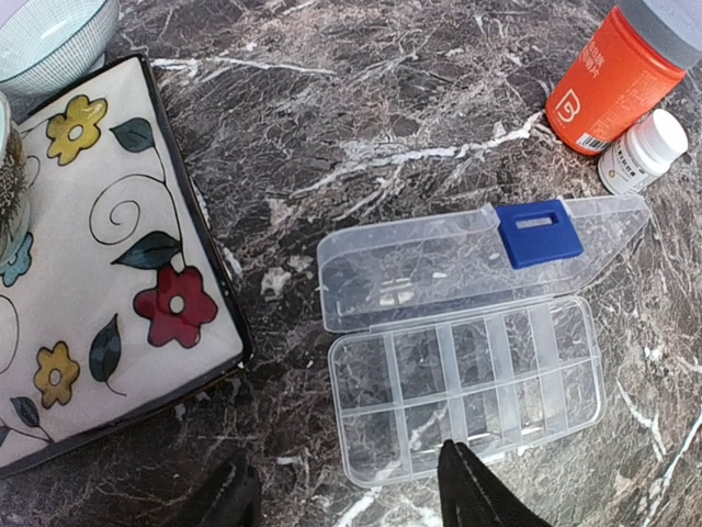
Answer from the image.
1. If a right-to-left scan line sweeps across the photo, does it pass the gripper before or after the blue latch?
after
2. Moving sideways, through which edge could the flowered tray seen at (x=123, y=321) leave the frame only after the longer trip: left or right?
right
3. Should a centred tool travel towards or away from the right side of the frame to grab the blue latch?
towards
